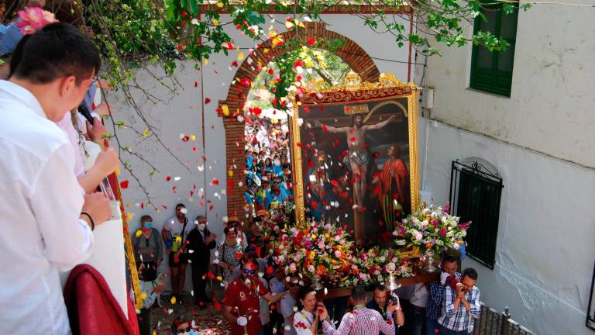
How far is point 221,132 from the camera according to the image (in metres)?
10.8

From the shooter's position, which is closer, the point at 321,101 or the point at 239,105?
the point at 321,101

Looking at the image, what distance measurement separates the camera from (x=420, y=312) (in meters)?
8.31

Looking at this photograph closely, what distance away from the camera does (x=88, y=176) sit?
229 centimetres

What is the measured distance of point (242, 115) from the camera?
10781mm

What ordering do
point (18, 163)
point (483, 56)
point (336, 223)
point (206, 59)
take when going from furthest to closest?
point (483, 56)
point (336, 223)
point (206, 59)
point (18, 163)

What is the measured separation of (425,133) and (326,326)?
20.0 feet

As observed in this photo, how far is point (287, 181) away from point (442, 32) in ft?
15.1

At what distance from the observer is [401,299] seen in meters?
8.60

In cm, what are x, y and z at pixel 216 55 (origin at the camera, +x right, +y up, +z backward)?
(-137, 190, -1055)

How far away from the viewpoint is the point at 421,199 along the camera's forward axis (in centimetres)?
1167

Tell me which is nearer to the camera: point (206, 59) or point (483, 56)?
point (206, 59)

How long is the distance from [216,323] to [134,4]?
488cm

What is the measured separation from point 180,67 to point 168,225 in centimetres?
263

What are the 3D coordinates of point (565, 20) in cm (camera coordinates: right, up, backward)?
(380, 208, -884)

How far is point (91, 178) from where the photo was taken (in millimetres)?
2287

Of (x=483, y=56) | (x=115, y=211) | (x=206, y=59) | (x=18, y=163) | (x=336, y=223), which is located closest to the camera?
(x=18, y=163)

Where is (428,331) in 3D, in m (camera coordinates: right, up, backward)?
(1.72, -2.15, -8.16)

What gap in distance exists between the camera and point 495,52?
10.4m

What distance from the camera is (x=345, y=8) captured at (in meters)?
10.7

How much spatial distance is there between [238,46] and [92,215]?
8635 mm

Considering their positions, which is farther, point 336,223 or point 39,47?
point 336,223

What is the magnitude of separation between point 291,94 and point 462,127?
442 centimetres
